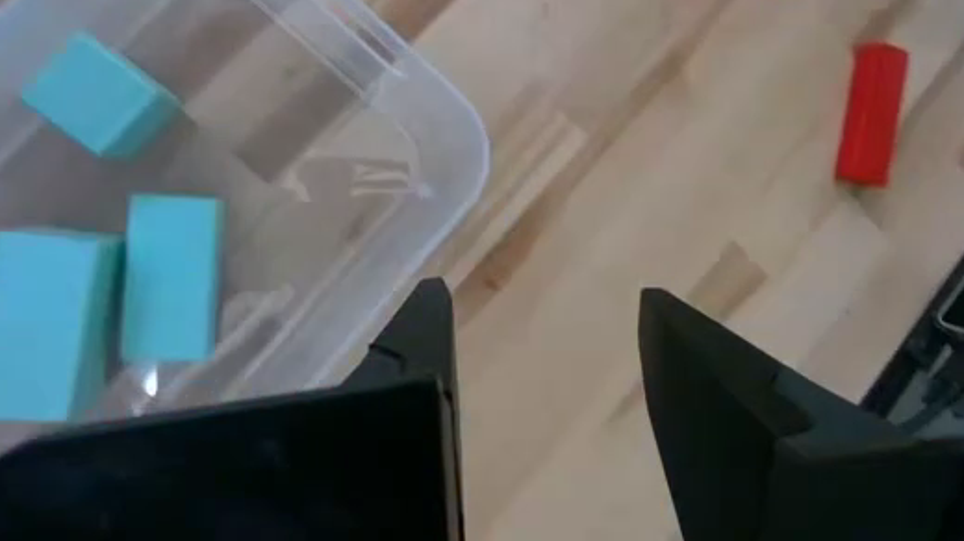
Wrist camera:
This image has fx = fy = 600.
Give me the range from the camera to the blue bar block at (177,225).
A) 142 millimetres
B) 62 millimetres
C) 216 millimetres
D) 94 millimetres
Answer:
C
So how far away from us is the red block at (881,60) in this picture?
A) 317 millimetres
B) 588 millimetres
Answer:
A
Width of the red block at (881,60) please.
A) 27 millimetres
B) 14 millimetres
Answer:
A
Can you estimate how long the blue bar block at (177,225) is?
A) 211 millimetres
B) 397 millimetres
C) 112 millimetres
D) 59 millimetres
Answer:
D
